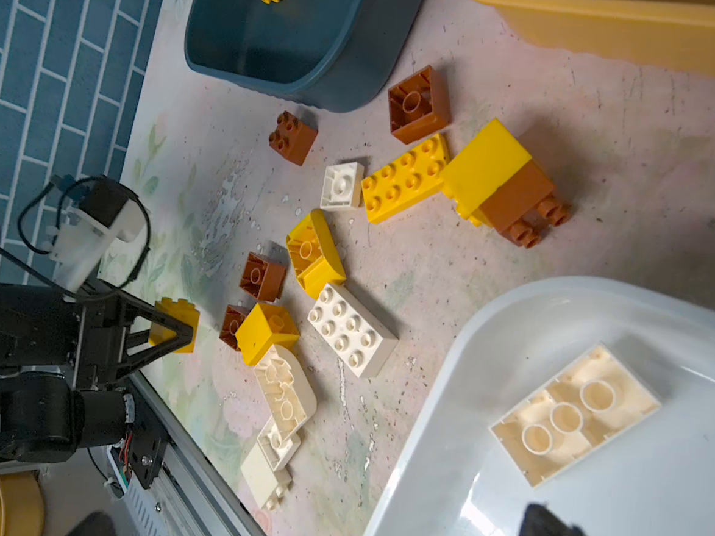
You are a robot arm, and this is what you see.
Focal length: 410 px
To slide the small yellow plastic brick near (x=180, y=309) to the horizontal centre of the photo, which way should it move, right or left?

right

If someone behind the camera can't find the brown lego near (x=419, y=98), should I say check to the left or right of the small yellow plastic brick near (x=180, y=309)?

right

